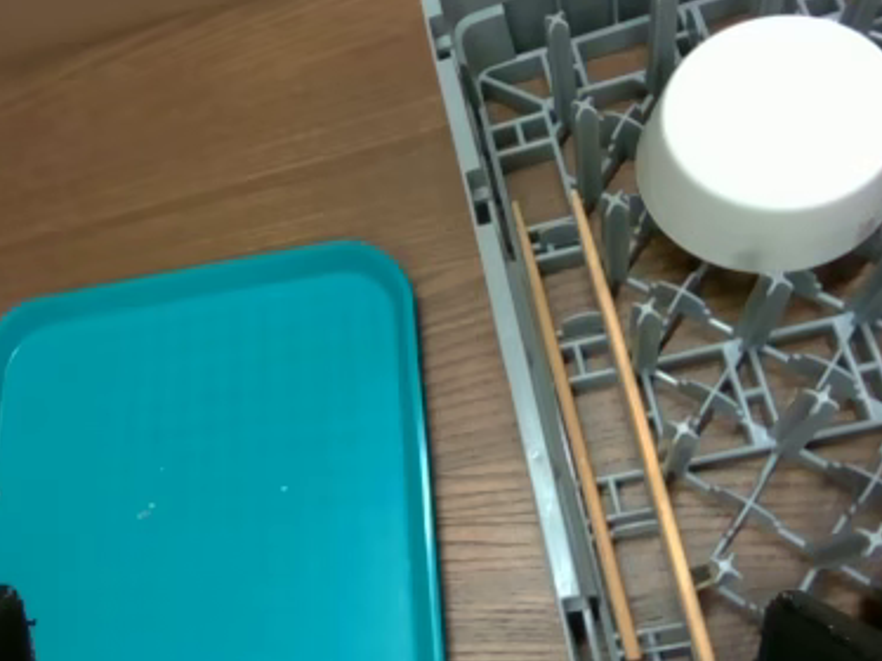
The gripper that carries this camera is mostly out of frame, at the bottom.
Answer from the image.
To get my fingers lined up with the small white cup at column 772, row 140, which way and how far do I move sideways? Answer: right 16.1 centimetres
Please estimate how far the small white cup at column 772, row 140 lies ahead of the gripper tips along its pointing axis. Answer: 26.3 centimetres
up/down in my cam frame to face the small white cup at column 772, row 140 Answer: up
